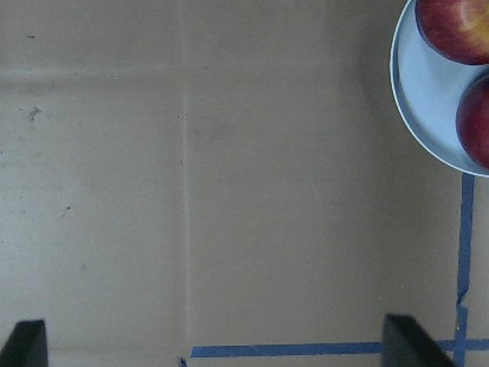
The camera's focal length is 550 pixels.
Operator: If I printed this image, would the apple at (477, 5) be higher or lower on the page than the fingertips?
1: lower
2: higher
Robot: 2: higher
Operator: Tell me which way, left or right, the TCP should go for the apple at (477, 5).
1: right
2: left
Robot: 1: right
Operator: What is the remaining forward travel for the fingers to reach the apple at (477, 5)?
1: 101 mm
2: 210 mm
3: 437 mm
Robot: 2: 210 mm
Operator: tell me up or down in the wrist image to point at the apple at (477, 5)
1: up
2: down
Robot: 1: up
